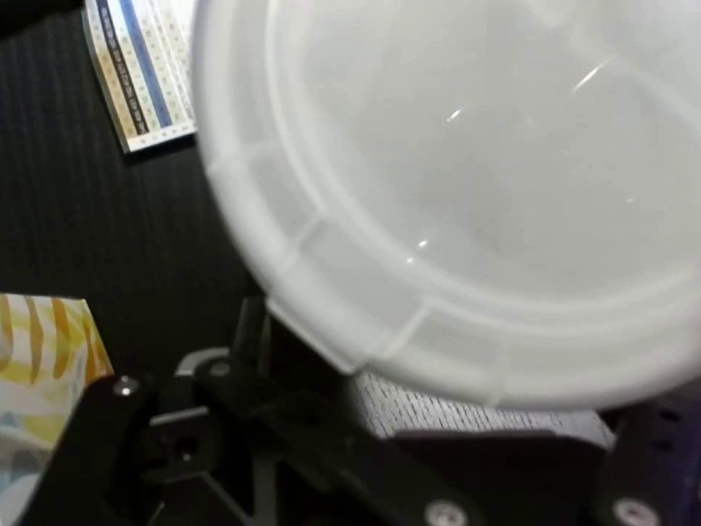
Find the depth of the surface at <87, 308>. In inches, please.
Approx. 10.3 inches.
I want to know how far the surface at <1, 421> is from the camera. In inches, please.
Approx. 5.9 inches.
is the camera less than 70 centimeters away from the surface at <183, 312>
Yes.
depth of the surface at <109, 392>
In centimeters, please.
Approx. 10.1 centimeters.
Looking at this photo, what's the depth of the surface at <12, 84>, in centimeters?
Approx. 28.3 centimeters.
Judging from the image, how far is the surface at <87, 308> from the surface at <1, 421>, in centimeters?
Approx. 11.9 centimeters.
